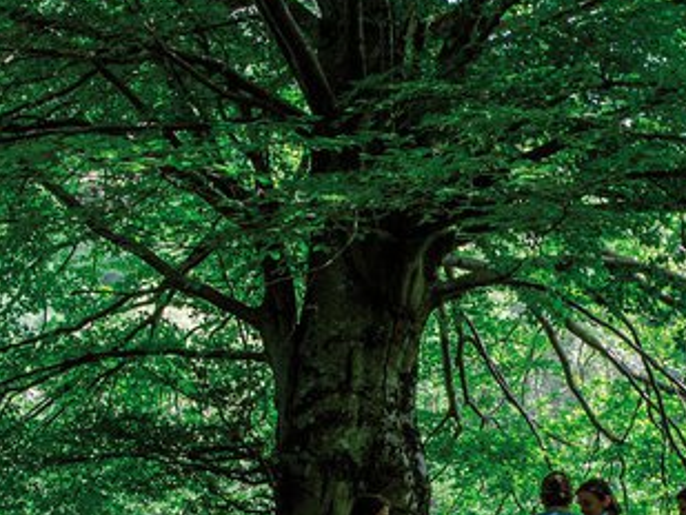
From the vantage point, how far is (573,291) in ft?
32.4

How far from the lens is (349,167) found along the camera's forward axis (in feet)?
30.0

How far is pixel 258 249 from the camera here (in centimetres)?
871

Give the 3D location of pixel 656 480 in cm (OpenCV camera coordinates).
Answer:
(324, 232, 1437)

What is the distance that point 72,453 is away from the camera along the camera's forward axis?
1258cm

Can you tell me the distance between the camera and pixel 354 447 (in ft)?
33.1

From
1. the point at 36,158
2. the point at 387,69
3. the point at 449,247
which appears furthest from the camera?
the point at 449,247

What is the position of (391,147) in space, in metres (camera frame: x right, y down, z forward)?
(0.28, -0.63, 8.09)

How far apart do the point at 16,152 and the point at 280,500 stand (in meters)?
3.57

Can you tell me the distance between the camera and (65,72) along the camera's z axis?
10668 millimetres

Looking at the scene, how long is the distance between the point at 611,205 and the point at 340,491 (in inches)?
120

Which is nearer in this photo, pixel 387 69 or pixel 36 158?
pixel 36 158

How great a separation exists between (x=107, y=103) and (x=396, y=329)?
2916 mm

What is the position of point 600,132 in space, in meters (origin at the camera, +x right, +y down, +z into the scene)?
(1.40, -0.68, 7.58)

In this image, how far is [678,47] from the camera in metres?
7.91

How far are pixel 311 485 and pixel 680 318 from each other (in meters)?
2.98

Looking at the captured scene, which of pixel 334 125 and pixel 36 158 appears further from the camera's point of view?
pixel 334 125

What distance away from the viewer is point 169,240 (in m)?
13.6

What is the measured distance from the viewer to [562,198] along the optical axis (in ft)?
24.5

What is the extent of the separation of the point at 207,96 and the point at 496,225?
354 cm

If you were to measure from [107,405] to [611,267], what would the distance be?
5.97 metres

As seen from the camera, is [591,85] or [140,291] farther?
[140,291]

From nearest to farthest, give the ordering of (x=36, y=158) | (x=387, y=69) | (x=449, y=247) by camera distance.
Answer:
(x=36, y=158)
(x=387, y=69)
(x=449, y=247)
